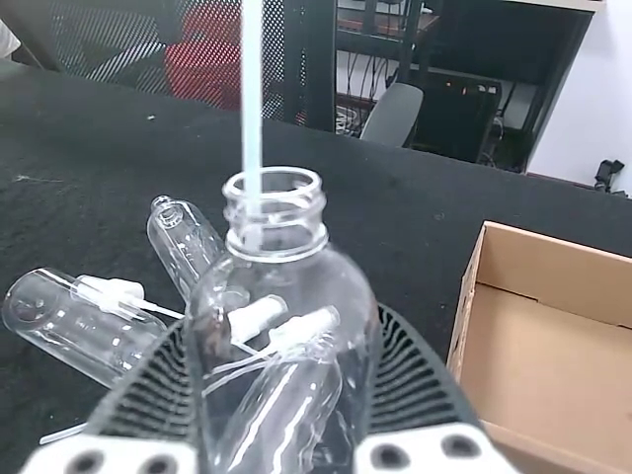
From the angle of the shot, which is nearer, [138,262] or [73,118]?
[138,262]

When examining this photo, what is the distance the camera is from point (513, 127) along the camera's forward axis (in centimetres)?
162.9

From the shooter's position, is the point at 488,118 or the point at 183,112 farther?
the point at 488,118

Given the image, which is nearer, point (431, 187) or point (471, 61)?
point (431, 187)

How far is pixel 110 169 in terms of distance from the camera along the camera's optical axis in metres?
0.427

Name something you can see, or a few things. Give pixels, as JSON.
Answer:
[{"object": "bottle", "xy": [282, 266]}]

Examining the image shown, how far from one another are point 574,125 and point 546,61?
235 mm

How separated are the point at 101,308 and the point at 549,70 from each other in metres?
1.610

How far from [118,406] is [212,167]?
1.202ft

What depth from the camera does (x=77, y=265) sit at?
1.057 feet

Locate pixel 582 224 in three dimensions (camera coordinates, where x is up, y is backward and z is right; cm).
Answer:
(0.6, -39.3, 23.8)

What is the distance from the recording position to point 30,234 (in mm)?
350

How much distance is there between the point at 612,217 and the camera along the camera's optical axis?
1.324ft

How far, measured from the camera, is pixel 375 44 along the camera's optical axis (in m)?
1.107

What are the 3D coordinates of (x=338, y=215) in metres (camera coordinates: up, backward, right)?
(0.014, -0.397, 0.025)

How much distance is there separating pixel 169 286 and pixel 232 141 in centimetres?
21.4

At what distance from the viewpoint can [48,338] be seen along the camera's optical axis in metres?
0.261

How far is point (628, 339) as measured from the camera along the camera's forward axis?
314 millimetres
